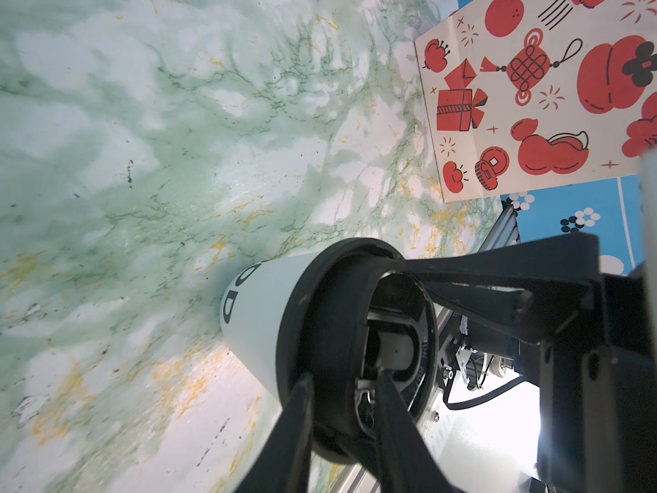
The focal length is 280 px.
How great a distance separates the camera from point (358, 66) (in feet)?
0.905

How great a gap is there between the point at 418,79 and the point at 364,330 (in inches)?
14.09

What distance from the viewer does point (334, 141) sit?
0.255 m

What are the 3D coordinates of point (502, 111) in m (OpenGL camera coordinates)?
(0.198, 0.143, -0.294)

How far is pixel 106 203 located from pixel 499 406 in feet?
2.055

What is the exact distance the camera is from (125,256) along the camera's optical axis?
0.521 feet

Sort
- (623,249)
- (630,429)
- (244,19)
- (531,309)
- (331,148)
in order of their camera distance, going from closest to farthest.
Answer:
(630,429) < (531,309) < (244,19) < (331,148) < (623,249)

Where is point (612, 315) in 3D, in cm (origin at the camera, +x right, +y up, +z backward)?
(9.4, -2.1, -8.8)

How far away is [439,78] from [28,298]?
407 mm

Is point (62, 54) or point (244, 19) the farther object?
point (244, 19)

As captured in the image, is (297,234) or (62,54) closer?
(62,54)

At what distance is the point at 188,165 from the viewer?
0.582ft

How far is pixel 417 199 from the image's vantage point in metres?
0.343

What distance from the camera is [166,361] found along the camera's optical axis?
0.173 m

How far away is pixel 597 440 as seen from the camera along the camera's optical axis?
0.257 feet

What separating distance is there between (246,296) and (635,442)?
0.503 ft

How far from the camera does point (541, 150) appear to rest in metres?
0.280

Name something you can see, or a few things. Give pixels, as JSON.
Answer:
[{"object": "takeout coffee", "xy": [260, 311]}]
